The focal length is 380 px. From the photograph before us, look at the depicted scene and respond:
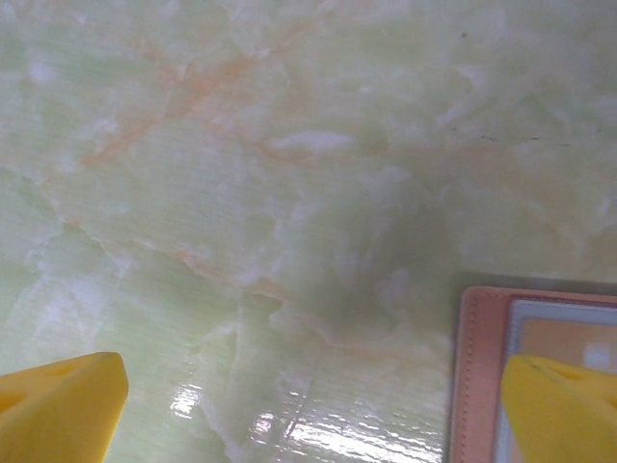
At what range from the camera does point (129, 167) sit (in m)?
0.14

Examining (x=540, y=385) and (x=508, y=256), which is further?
(x=508, y=256)

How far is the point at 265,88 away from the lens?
0.14 m

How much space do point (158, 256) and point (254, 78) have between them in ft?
0.25

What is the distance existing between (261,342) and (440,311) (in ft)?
0.22

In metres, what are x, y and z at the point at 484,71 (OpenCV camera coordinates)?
(0.066, -0.060, 0.142)

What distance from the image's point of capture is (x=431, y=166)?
0.14 m

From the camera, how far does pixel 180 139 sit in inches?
5.68

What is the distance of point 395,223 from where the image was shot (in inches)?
5.58

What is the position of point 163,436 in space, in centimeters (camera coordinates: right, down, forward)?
(-5.5, 7.8, 14.3)

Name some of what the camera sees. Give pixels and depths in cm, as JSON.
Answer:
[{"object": "card holder", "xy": [482, 367], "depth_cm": 13.9}]

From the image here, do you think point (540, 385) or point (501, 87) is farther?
point (501, 87)

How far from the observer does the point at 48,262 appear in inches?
5.71

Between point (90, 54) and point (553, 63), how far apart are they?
0.18 metres

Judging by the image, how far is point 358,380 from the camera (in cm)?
14.1

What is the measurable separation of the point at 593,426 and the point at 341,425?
3.63 inches

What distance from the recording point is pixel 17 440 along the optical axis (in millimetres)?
61
